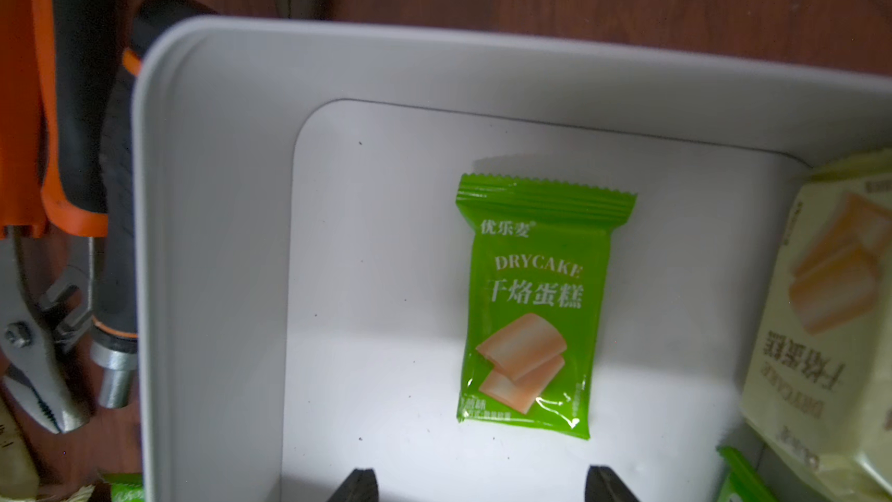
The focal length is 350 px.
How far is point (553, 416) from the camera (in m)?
0.124
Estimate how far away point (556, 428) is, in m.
0.126
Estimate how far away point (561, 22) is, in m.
0.117
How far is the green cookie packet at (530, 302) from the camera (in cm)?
11.1
